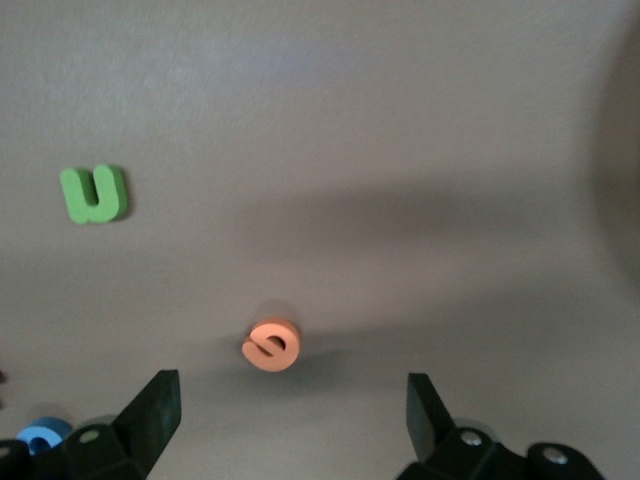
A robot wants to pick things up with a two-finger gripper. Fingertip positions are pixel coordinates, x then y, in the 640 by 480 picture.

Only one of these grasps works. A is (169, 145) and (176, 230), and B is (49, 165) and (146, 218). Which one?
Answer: B

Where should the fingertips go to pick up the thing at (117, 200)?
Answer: [[49, 198], [149, 188]]

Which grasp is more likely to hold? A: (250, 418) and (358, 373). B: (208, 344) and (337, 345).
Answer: B

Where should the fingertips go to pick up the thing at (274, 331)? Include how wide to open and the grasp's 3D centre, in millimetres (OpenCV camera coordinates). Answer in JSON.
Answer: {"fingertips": [[224, 332], [319, 355]], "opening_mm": 48, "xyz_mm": [-24, 50, 190]}

